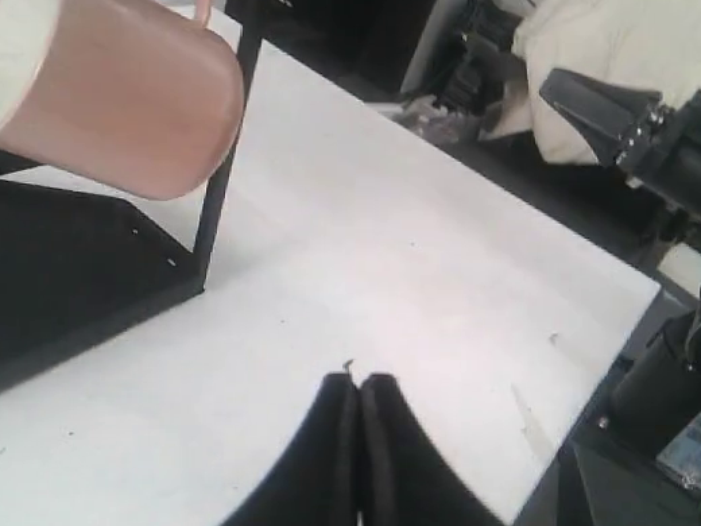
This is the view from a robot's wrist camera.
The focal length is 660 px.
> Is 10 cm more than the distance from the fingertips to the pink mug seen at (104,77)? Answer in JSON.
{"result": false}
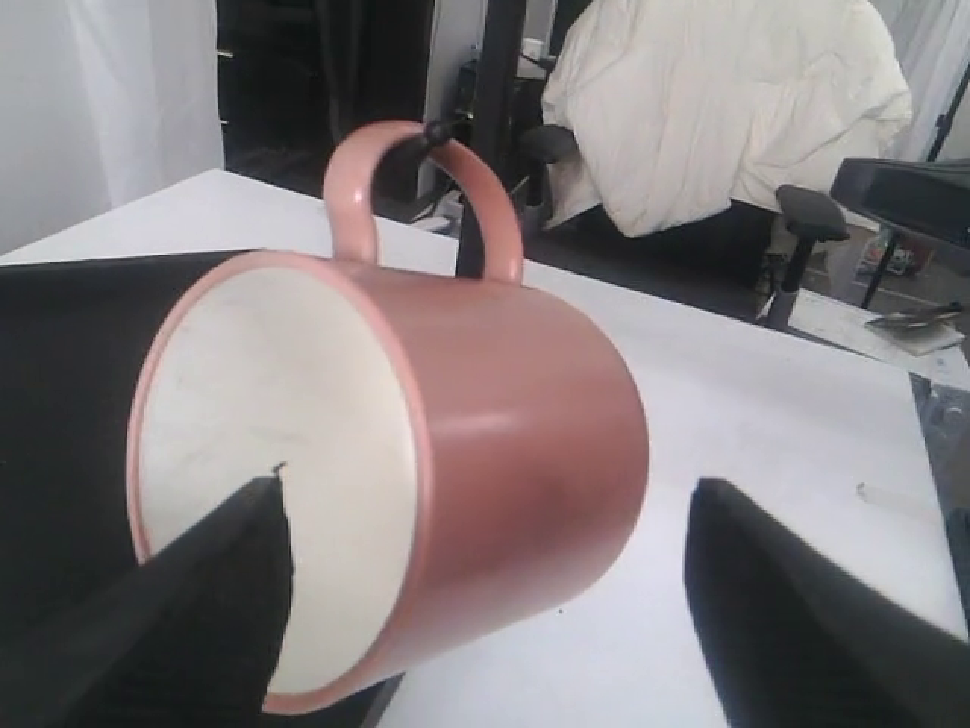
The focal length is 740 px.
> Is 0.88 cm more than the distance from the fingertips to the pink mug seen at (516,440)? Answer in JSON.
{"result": false}
